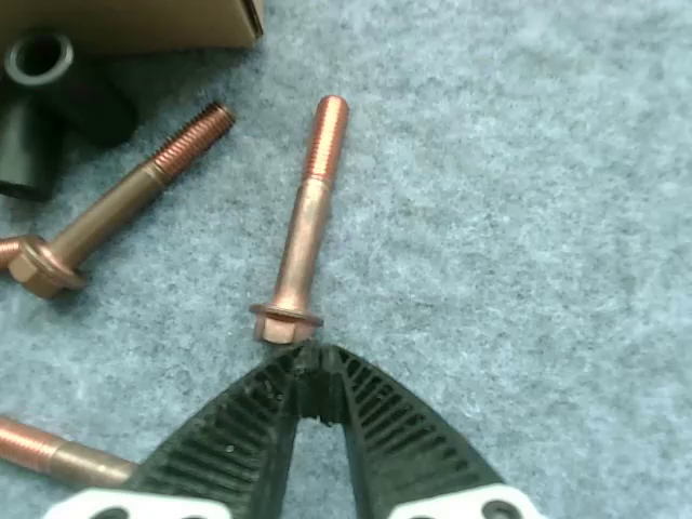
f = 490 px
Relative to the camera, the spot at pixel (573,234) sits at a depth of 14.0 cm.
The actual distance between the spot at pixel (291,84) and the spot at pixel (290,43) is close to 1.4 cm.
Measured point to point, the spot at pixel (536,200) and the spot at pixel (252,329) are 9.0 cm apart.
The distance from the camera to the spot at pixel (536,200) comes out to 14.2 cm.
